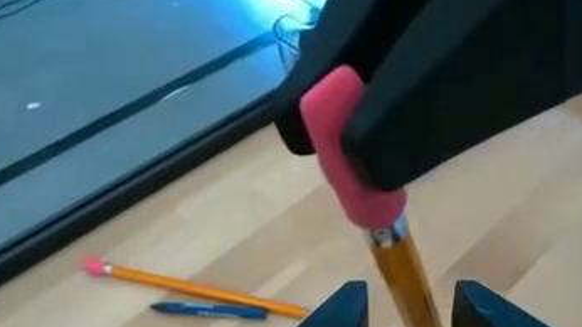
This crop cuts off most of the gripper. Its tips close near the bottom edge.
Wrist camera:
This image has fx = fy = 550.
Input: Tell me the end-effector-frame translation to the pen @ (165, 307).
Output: 6.2 inches to the left, 5.7 inches down, 10.4 inches forward
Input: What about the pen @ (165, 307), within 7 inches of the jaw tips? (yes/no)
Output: No
